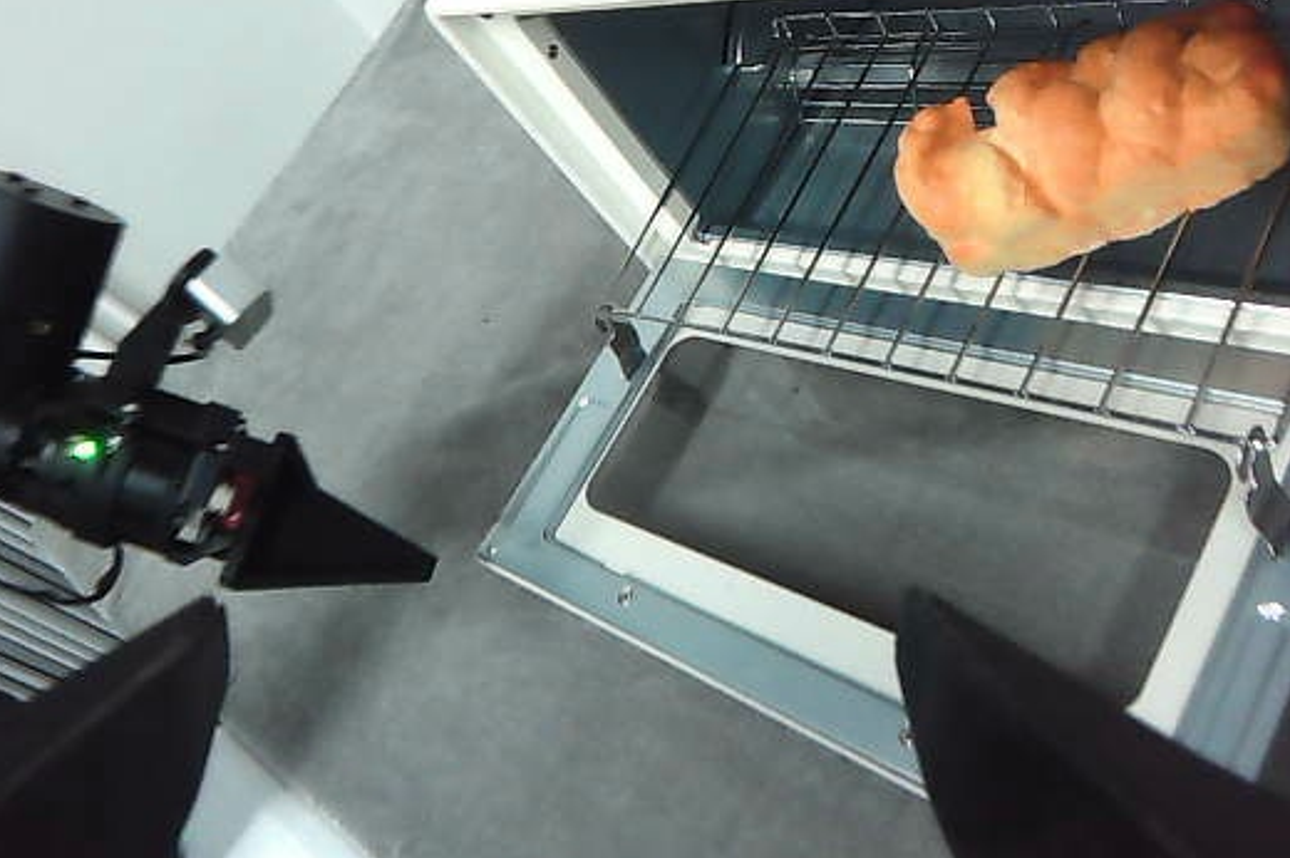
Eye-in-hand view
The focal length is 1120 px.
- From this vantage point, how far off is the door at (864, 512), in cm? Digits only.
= 43.2
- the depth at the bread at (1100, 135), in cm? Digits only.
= 30.9
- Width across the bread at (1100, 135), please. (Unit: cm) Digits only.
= 5.4
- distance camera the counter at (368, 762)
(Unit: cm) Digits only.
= 50.6
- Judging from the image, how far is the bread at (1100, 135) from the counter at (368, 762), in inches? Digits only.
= 15.4
